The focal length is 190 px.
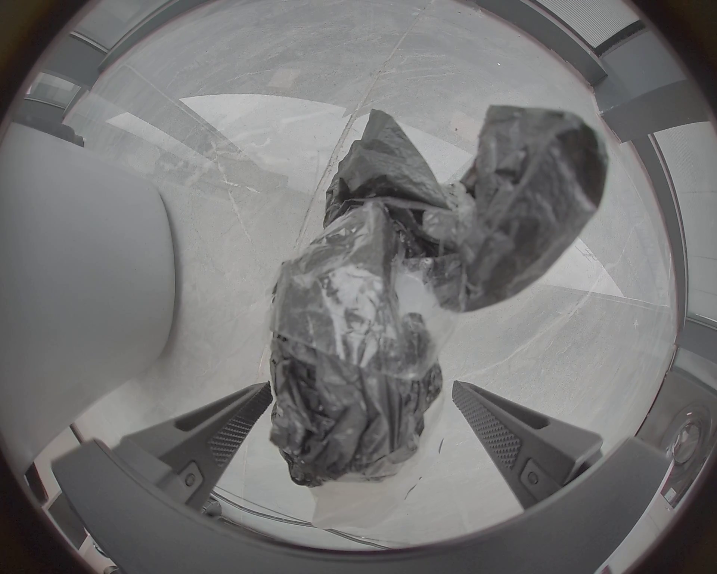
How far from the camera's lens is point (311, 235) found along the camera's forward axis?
14.1 cm
